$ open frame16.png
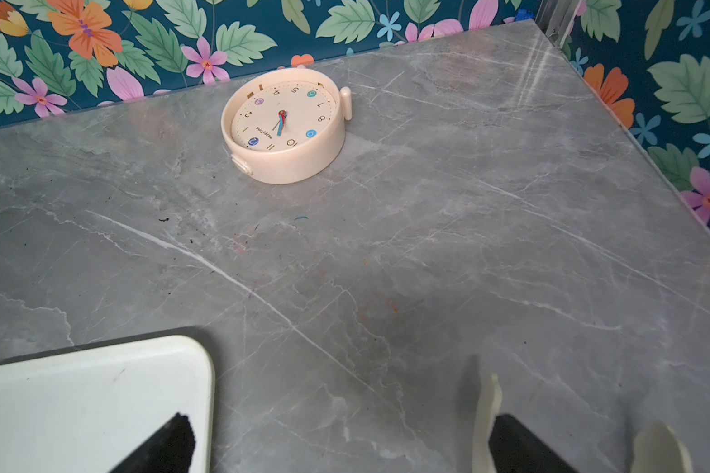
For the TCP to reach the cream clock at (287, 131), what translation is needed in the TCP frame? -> 48 mm to the left / 57 mm up / 261 mm forward
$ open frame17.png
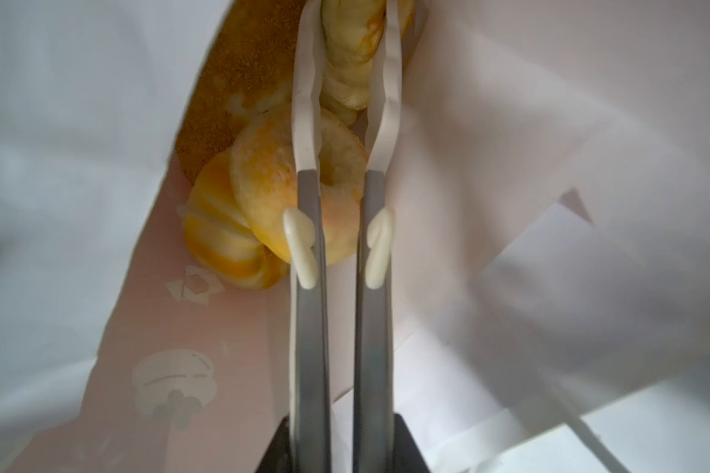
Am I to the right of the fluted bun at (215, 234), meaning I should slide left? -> Yes
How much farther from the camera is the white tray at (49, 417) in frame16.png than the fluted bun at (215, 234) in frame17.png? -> 37 mm
